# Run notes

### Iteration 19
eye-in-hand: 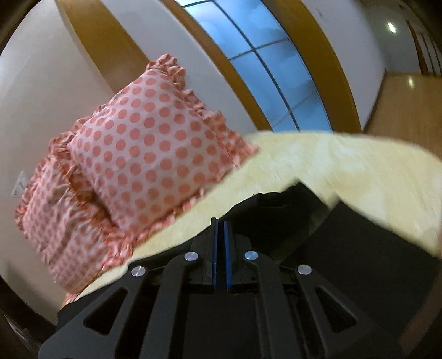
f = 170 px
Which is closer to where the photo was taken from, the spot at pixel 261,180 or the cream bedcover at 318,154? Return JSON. {"answer": "cream bedcover at 318,154"}
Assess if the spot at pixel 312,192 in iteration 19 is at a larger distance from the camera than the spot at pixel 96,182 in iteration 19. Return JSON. {"answer": false}
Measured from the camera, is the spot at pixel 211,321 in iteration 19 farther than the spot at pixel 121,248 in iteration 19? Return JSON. {"answer": false}

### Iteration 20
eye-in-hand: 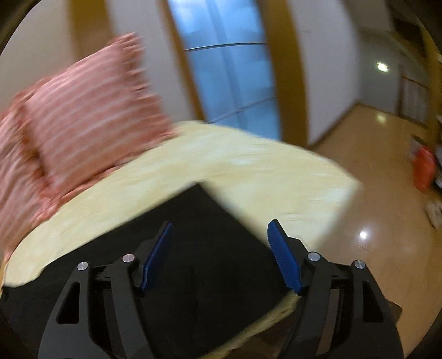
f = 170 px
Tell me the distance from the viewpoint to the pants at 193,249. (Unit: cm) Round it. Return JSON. {"answer_cm": 15}
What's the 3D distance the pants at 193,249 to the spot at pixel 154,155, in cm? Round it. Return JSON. {"answer_cm": 26}
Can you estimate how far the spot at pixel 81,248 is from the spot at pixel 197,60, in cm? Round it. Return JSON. {"answer_cm": 108}
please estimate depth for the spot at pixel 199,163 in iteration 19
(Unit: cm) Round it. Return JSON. {"answer_cm": 39}
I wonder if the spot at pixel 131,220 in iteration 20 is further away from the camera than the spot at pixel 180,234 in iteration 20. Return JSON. {"answer": true}
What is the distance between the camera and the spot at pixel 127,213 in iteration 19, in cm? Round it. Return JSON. {"answer_cm": 38}
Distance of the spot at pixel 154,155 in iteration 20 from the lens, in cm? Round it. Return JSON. {"answer_cm": 35}
